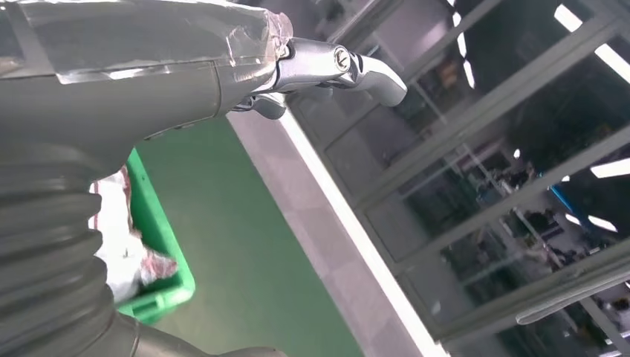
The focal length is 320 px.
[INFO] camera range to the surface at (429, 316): 2.42 m
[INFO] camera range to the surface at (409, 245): 2.50 m
